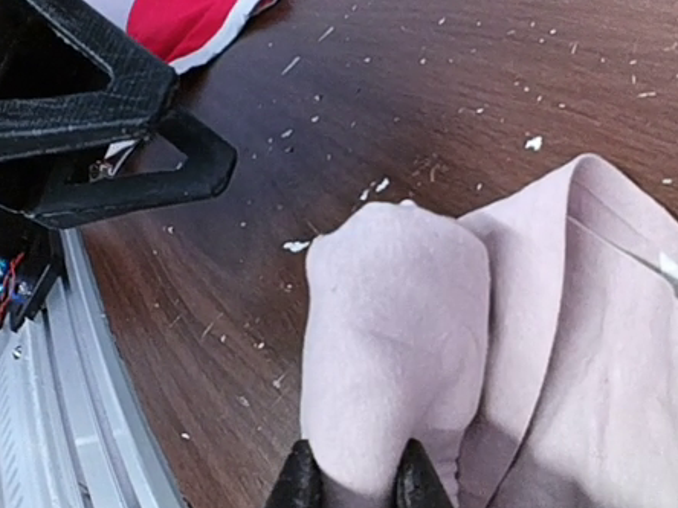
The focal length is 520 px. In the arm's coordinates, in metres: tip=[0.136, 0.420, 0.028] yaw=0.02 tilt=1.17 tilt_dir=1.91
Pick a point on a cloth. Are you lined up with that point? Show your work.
Cloth: pixel (597, 447)
Spot straight below the gripper: (360, 464)
Error right in the picture ≈ 0.042 m
Error up in the picture ≈ -0.003 m
Picture right, in the arm's axes = (cos(yaw), sin(yaw)) = (cos(0.02), sin(0.02)) = (1.000, 0.020)
Picture up, in the arm's axes = (-sin(yaw), cos(yaw)) = (-0.020, 1.000)
Move = error right × picture right + error up × picture up = 0.042 × (1.000, 0.020) + (-0.003) × (-0.020, 1.000) = (0.042, -0.002) m
Goal = tip + move = (0.136, 0.420) + (0.042, -0.002) = (0.178, 0.418) m
Distance to move = √(0.042² + (-0.002)²) = 0.042 m
Lined up (within 0.02 m)? 0.042 ≥ 0.02, so no
